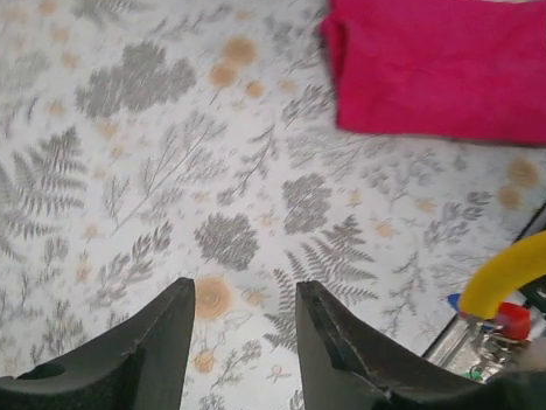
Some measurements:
Operator: What's the range from the camera to the point at [368, 106] (cm)?
Robot: Around 51.3 cm
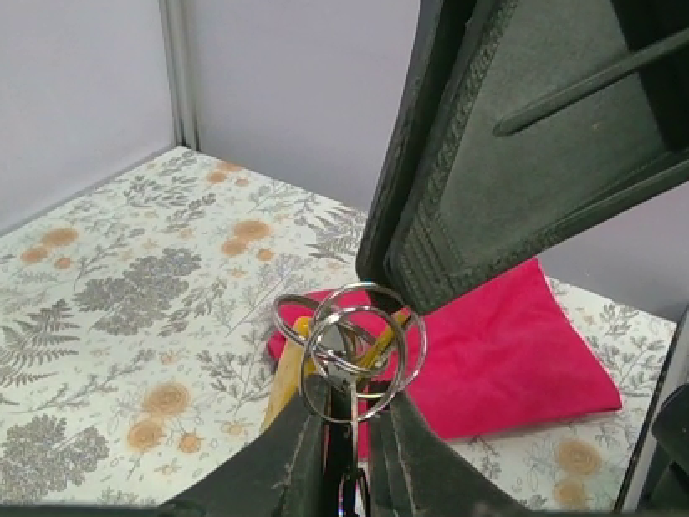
Operator: What's the range from the camera to the point at [537, 265] (cm)?
Robot: Around 70.9 cm
